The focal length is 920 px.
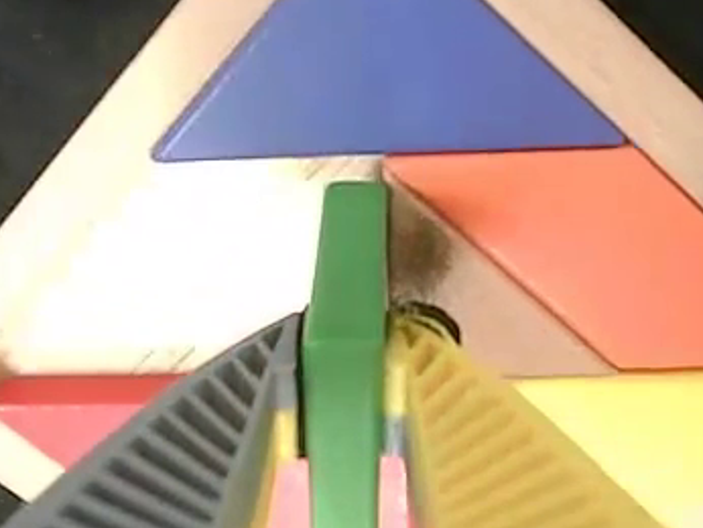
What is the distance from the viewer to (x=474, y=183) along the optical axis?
14.7cm

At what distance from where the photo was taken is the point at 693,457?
16.2 cm

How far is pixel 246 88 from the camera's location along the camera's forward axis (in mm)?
144

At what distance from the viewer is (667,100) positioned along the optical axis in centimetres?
13.8

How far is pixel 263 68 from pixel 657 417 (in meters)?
0.090

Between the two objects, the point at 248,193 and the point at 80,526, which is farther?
the point at 248,193

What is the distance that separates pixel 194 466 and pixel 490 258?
0.069m

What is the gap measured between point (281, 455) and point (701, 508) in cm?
8.8

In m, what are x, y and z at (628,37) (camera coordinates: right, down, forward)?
(0.042, -0.034, 0.135)

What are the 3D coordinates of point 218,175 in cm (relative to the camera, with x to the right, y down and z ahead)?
(-2.2, -1.5, 15.2)

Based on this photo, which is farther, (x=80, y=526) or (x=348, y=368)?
(x=348, y=368)

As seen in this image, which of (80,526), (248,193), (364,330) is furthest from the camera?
(248,193)

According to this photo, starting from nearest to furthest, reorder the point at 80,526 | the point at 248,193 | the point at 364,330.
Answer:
the point at 80,526 → the point at 364,330 → the point at 248,193

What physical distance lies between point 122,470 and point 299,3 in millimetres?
75

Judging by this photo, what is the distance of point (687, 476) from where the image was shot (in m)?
0.163

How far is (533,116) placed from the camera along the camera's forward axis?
0.141 metres

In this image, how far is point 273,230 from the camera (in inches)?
6.09

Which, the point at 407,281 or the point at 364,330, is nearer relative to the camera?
the point at 364,330

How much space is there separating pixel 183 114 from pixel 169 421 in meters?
0.060

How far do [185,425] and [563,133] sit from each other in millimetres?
74

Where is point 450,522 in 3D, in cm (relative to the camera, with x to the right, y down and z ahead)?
(1.0, 2.7, 9.6)

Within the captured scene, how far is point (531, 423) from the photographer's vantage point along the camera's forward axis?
0.356ft

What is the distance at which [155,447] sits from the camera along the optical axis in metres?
0.101
